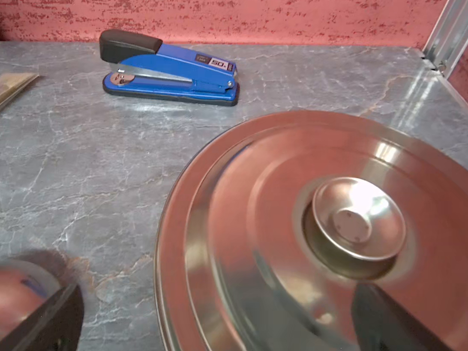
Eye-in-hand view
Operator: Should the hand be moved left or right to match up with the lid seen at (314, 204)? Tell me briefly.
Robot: Should be right.
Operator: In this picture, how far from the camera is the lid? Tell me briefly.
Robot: Around 7.4 inches.
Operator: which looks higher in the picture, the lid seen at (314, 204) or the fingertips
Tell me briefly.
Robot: In the picture, the lid seen at (314, 204) appears higher than the fingertips.
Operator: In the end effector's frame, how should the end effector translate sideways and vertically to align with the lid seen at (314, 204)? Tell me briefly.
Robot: Shift 2.5 inches to the right and 1.2 inches down.
